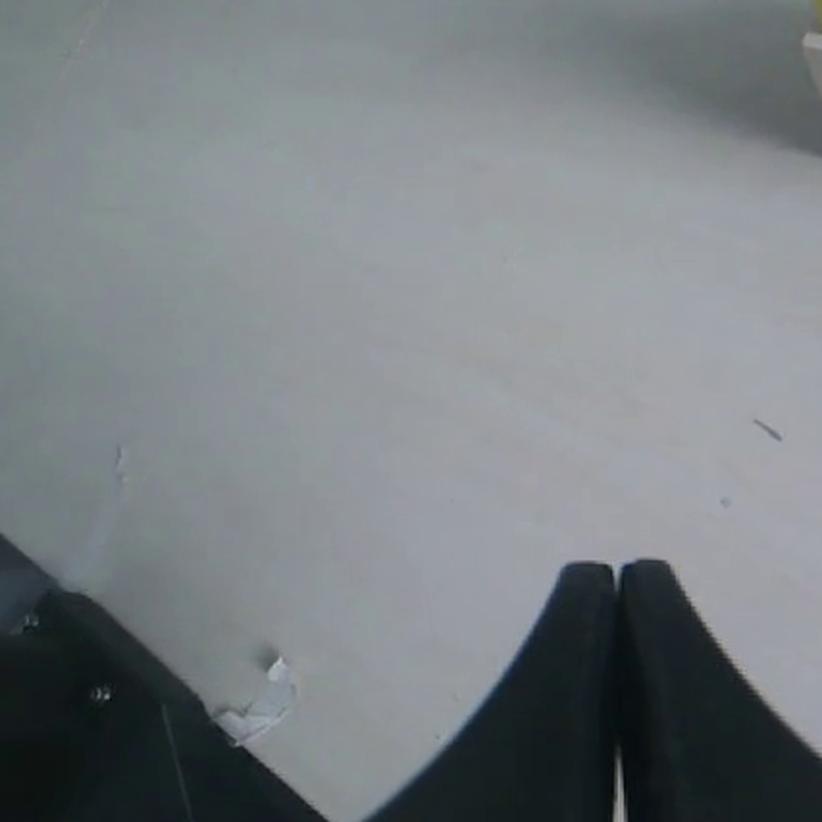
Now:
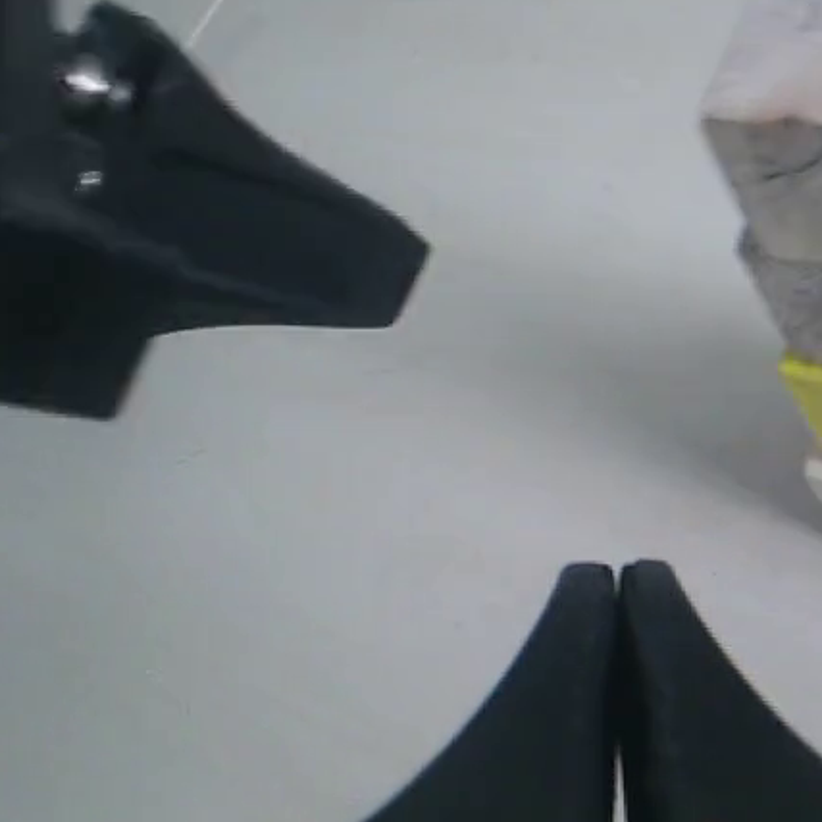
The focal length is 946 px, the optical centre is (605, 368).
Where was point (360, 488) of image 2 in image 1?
[419, 161]
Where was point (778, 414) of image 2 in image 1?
[791, 63]
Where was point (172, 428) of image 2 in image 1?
[248, 128]
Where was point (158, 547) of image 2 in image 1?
[243, 224]
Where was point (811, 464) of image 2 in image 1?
[807, 37]
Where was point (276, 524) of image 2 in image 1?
[345, 197]
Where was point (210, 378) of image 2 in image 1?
[281, 84]
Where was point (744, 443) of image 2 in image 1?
[758, 90]
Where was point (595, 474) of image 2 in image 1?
[626, 129]
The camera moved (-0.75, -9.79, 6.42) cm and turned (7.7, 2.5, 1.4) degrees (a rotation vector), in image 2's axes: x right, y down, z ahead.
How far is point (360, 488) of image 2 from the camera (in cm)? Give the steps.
In image 1: (419, 161)
Lens distortion: small
Without the rotation = (419, 161) rotated by (-7.7, -2.5, -1.4) degrees = (376, 295)
Parallax in y = 295 - 488 = -193 px
Pixels from centre = 295 - 368 = -73 px
Depth = (focal length * move down - pixels from centre * move ahead) / parallax = (946 * (-9.79) - (-73) * 6.42) / (-193) = (-9261.34 - (-468.66)) / (-193) = -8792.68 / (-193) = 45.6 cm
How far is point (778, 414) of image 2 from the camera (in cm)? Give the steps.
In image 1: (791, 63)
Lens distortion: small
Without the rotation = (791, 63) rotated by (-7.7, -2.5, -1.4) degrees = (737, 196)
Parallax in y = 196 - 414 = -218 px
Pixels from centre = 196 - 368 = -172 px
Depth = (focal length * move down - pixels from centre * move ahead) / parallax = (946 * (-9.79) - (-172) * 6.42) / (-218) = (-9261.34 - (-1104.24)) / (-218) = -8157.1 / (-218) = 37.4 cm
